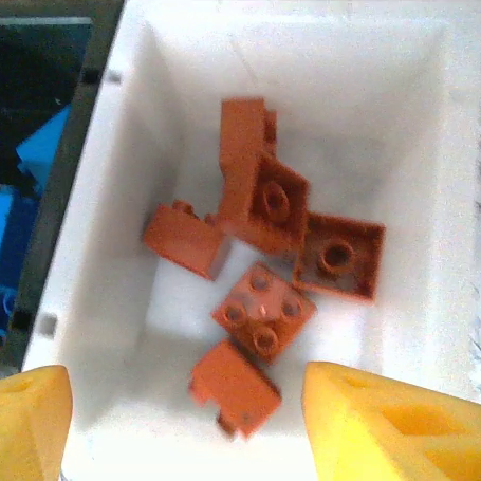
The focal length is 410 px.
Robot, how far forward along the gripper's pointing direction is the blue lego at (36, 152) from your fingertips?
Roughly 12.7 centimetres

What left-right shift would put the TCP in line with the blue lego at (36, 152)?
7.1 centimetres left

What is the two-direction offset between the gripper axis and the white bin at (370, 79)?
6.9 centimetres right, then 5.7 centimetres up

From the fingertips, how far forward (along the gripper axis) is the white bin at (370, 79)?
Roughly 9.0 centimetres

